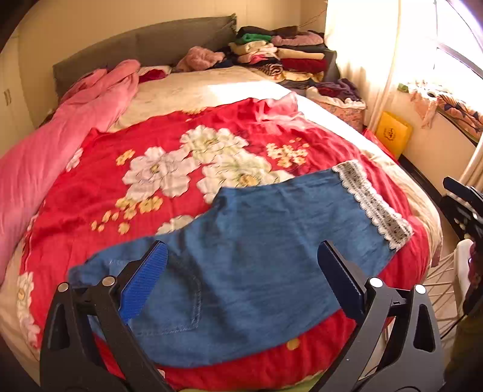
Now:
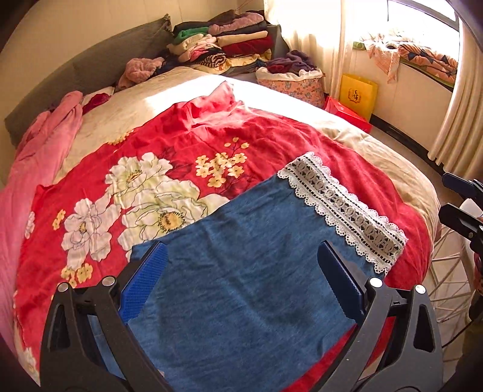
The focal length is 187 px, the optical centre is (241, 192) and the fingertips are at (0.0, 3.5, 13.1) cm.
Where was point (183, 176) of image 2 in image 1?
[257, 153]
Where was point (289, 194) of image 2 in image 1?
[338, 183]
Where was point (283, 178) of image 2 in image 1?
[335, 172]
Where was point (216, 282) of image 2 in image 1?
[287, 223]
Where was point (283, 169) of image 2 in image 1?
[336, 166]
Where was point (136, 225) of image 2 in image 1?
[216, 177]
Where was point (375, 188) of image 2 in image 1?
[394, 197]
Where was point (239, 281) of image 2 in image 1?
[302, 226]
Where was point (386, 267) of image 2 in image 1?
[397, 246]
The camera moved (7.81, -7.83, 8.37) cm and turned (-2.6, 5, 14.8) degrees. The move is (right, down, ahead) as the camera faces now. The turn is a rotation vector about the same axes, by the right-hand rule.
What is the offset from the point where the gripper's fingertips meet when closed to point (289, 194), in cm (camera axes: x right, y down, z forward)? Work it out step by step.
Same point in image 1: (338, 183)
Lens distortion: too large to triangulate
Depth by eye ≈ 24.6 cm
Right of the camera ≈ 6.5 cm
Down from the camera ≈ 0.4 cm
From the fingertips = (right, down, depth) - fingertips = (6.5, 0.4, 24.6) - (0.0, 3.5, 13.1) = (6.5, -3.1, 11.5) cm
Between the fingers? no
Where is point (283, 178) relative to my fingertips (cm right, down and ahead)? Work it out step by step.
Same point in image 1: (335, 172)
Lens distortion: too large to triangulate
Depth by eye ≈ 25.4 cm
Right of the camera = (x - centre x) · depth / focal length = (283 - 241) · 25.4 / 187 = 5.7 cm
Down from the camera = (y - centre y) · depth / focal length = (178 - 192) · 25.4 / 187 = -1.9 cm
From the fingertips = (right, down, depth) - fingertips = (5.7, -1.9, 25.4) - (0.0, 3.5, 13.1) = (5.7, -5.4, 12.3) cm
Between the fingers? no
